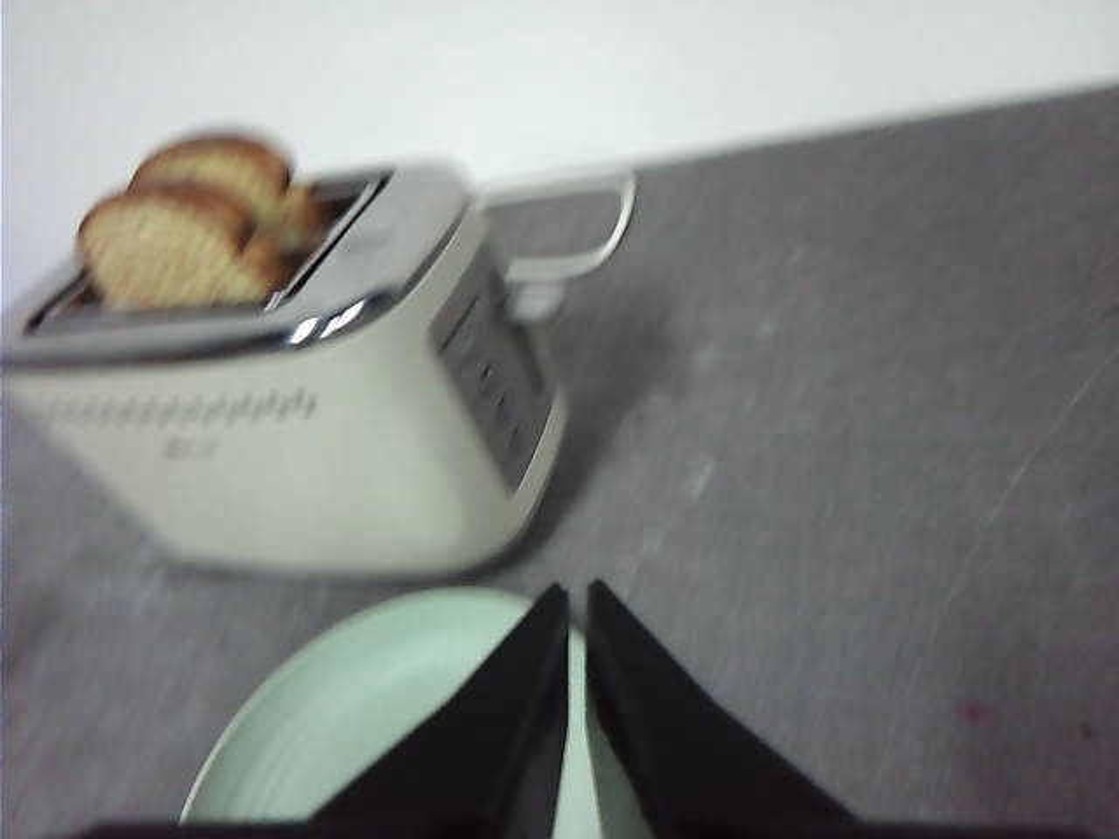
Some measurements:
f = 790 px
Edge to edge, how wide is the bread near (161, 245) (mm)? Just the number. 52
Tell me how long the bread near (161, 245) is, end to end. [mm] Just the number. 86
